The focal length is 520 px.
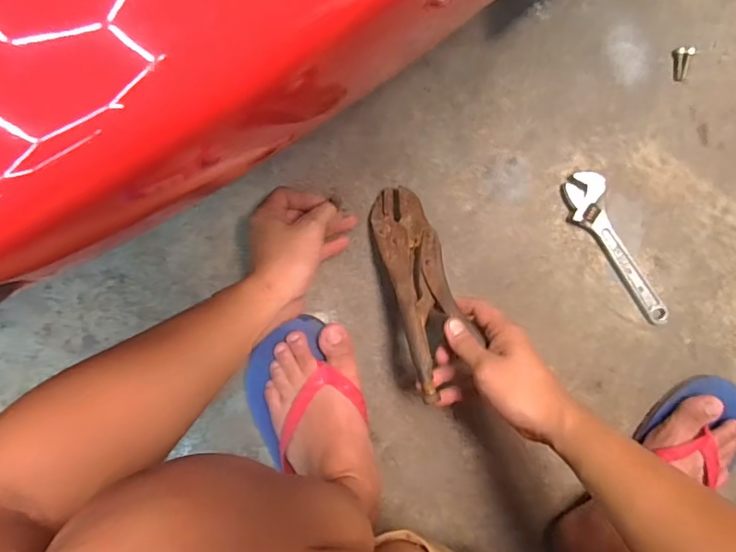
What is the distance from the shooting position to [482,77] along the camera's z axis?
1.783 ft

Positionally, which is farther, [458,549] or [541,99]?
[458,549]

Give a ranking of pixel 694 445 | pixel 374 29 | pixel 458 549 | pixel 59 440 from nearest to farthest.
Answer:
pixel 374 29
pixel 59 440
pixel 694 445
pixel 458 549

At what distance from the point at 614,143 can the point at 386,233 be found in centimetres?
26.8

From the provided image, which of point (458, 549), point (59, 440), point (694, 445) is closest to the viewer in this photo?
point (59, 440)

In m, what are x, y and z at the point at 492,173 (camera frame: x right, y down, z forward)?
(0.137, -0.112, 0.566)

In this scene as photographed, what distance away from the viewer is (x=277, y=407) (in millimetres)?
568

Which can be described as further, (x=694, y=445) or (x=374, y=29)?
(x=694, y=445)

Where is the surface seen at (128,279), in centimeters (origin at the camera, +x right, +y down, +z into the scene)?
(-27.1, 0.4, 58.5)

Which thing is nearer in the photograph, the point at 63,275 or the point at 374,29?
the point at 374,29

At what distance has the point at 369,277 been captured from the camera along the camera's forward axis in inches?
22.96

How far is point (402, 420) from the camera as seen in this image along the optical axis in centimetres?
61.1

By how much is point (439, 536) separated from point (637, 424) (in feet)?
0.90

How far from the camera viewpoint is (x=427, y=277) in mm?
522

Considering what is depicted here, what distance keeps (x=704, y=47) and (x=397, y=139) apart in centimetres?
33.8

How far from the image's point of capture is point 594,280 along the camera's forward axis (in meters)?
0.58

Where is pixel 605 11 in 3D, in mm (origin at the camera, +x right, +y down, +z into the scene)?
(248, -276, 537)

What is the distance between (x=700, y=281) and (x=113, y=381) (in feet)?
1.97

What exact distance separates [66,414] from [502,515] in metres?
0.52

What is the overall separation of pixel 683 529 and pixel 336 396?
1.047 feet

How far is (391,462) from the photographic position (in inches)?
24.37

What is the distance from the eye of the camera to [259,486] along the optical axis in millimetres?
244

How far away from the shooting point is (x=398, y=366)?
598 millimetres
